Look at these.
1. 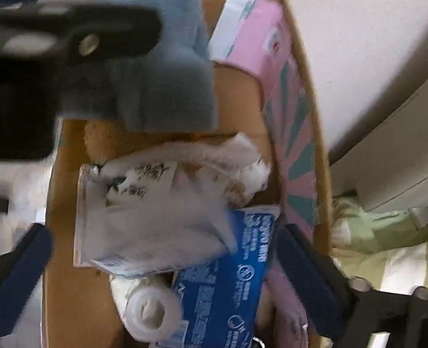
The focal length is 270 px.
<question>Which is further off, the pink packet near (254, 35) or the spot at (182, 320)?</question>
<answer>the pink packet near (254, 35)</answer>
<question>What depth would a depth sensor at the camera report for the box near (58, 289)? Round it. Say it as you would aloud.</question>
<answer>six inches</answer>
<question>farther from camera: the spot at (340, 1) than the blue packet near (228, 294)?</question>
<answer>yes</answer>
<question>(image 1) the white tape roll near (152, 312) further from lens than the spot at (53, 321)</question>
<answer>yes</answer>
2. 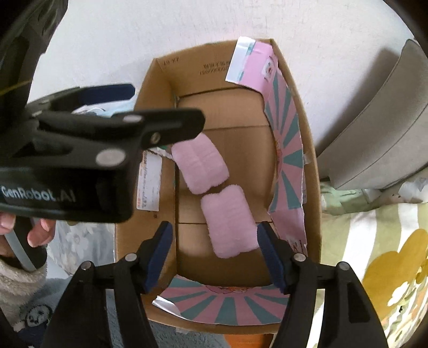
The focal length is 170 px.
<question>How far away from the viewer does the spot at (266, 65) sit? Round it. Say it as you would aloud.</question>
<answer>seven inches</answer>
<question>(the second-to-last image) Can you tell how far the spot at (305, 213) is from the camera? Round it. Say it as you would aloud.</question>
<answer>seven inches</answer>
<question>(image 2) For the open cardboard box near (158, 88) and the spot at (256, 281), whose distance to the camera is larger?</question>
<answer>the open cardboard box near (158, 88)</answer>
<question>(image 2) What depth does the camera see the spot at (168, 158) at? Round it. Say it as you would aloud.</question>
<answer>nine inches</answer>
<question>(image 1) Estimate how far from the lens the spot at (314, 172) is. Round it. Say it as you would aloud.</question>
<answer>six inches</answer>
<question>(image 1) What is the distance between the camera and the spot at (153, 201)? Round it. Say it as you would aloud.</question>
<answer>seven inches</answer>
